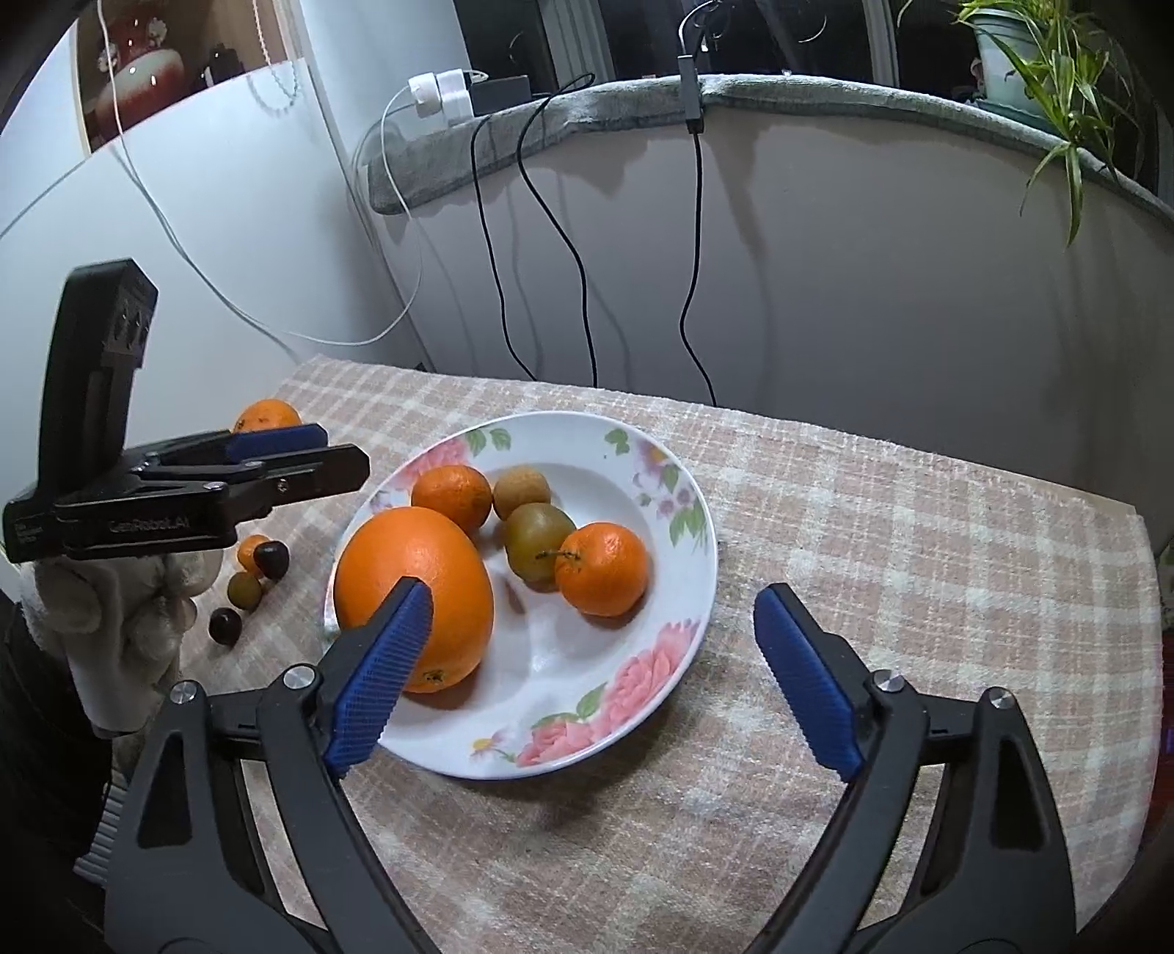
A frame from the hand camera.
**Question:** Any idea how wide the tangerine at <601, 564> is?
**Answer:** Approximately 1.4 inches.

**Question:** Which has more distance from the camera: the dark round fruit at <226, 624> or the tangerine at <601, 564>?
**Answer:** The dark round fruit is deeper.

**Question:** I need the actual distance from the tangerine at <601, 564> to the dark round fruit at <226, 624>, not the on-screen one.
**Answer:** About 9.4 inches apart.

